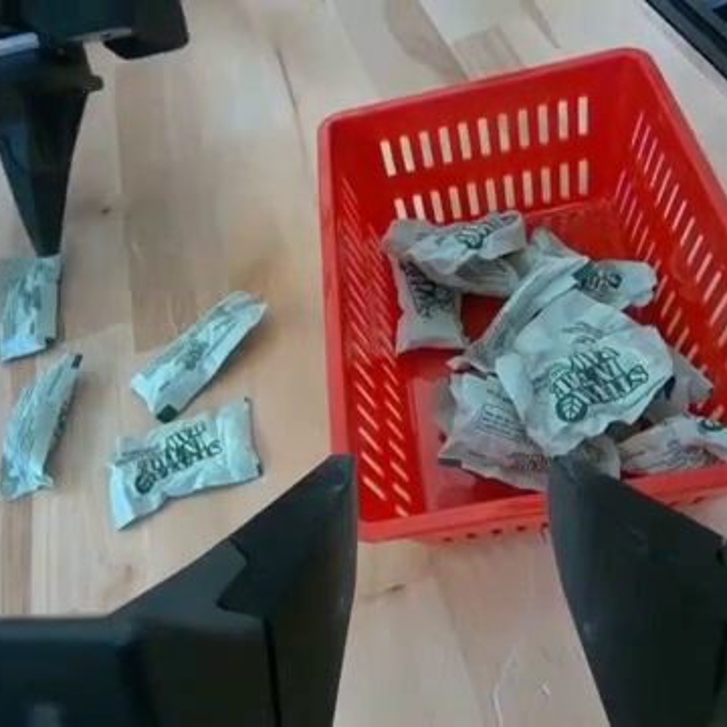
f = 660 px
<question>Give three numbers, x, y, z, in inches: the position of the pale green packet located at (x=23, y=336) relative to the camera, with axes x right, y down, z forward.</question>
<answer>-6.1, -0.5, 10.7</answer>
